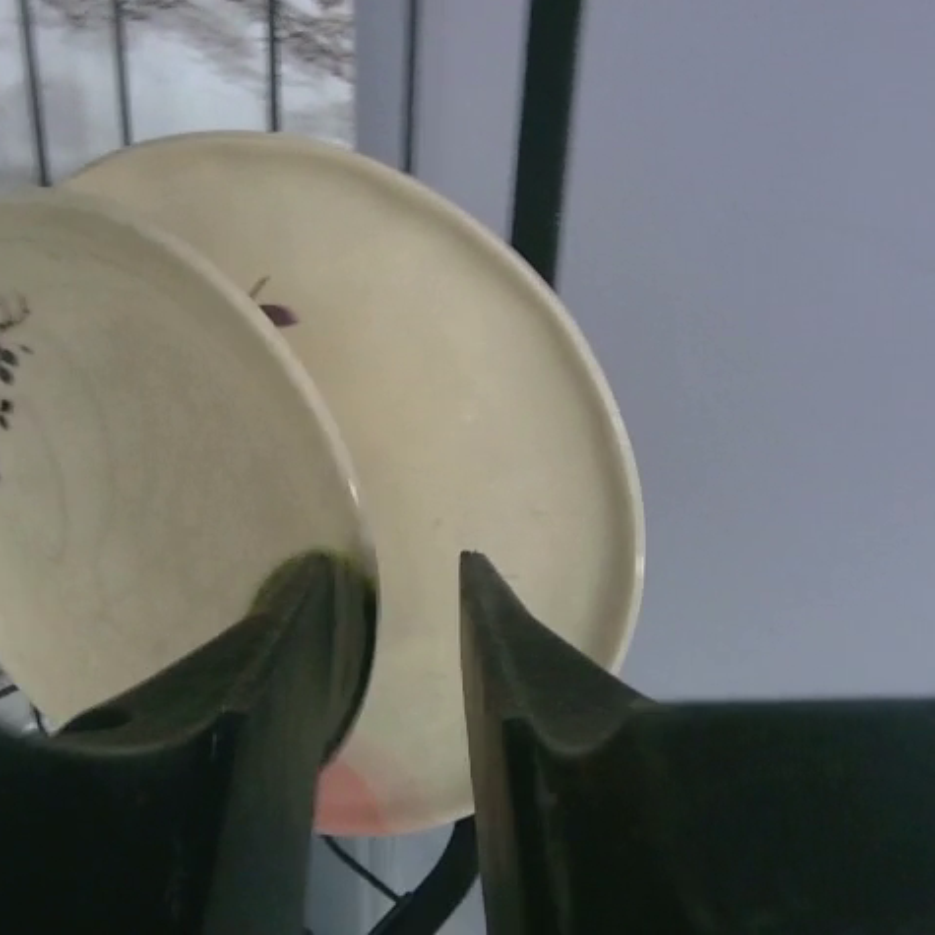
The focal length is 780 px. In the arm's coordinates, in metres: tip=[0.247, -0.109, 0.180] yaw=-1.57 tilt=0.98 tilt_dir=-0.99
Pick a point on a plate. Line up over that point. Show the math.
Plate: at (459, 382)
Spot straight below the gripper: (1, 404)
Gap right in the picture ~ 0.052 m
Gap up in the picture ~ 0.020 m
Picture right, in the arm's axes = (cos(yaw), sin(yaw)) = (cos(-1.57), sin(-1.57)) = (0.001, -1.000)
Picture up, in the arm's axes = (-sin(yaw), cos(yaw)) = (1.000, 0.001)
Move = gap right * picture right + gap up * picture up = 0.052 * (0.001, -1.000) + 0.020 * (1.000, 0.001) = (0.020, -0.052) m
Goal = tip + move = (0.247, -0.109) + (0.020, -0.052) = (0.267, -0.161) m
Length of the move = sqrt(0.020**2 + (-0.052)**2) = 0.056 m
Lined up to begin with (within 0.02 m)? 0.056 >= 0.02, so no
